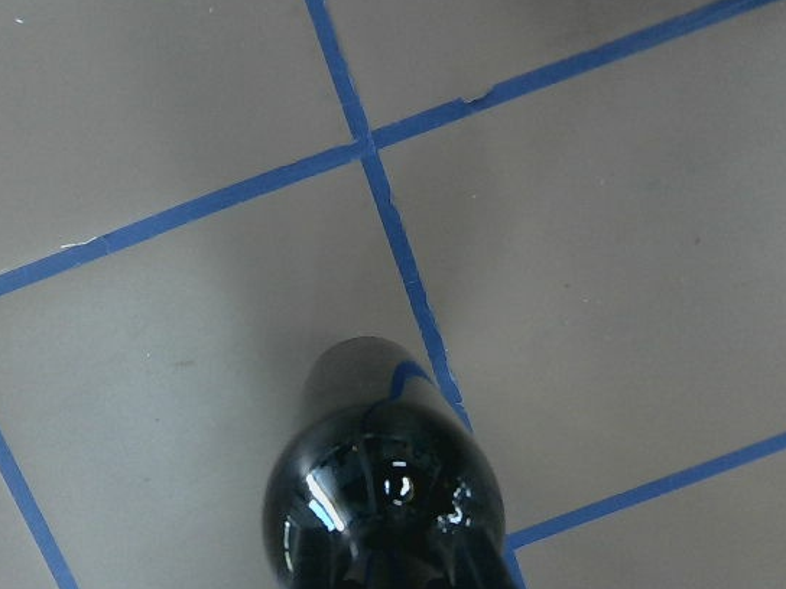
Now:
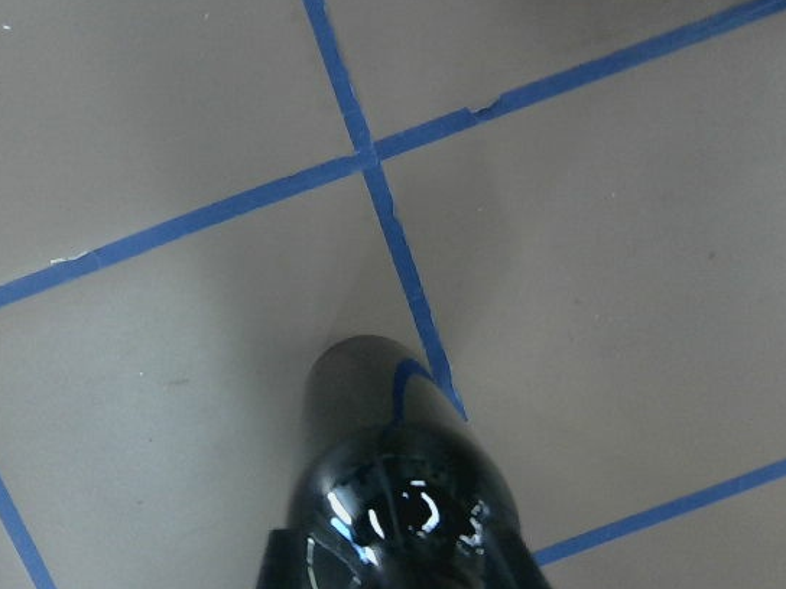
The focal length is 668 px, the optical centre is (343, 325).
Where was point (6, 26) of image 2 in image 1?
[18, 20]
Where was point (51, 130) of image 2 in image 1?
[62, 120]
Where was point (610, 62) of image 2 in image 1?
[598, 55]
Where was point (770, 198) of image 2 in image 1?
[753, 185]
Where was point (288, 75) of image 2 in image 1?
[289, 67]
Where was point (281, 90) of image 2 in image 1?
[282, 81]
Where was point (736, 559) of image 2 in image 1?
[722, 535]
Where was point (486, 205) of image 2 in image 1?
[479, 192]
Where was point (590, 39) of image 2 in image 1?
[579, 32]
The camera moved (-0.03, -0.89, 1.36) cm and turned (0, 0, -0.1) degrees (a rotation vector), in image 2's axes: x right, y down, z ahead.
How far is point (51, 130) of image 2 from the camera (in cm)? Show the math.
Match in image 1: (62, 120)
Lens distortion: small
Without the rotation = (62, 120) rotated by (0, 0, 0.1) degrees = (62, 120)
Parallax in x = 62 - 51 = 11 px
Pixels from centre = 62 - 343 = -281 px
Depth = (focal length * move right - pixels from centre * move ahead) / parallax = (668 * (-0.03) - (-281) * 1.36) / 11 = (-20.04 - (-382.16)) / 11 = 362.12 / 11 = 32.9 cm
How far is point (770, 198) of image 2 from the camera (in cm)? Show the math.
Match in image 1: (753, 185)
Lens distortion: small
Without the rotation = (753, 185) rotated by (0, 0, 0.1) degrees = (753, 186)
Parallax in x = 753 - 770 = -17 px
Pixels from centre = 753 - 343 = 410 px
Depth = (focal length * move right - pixels from centre * move ahead) / parallax = (668 * (-0.03) - 410 * 1.36) / (-17) = (-20.04 - 557.6) / (-17) = -577.64 / (-17) = 34.0 cm
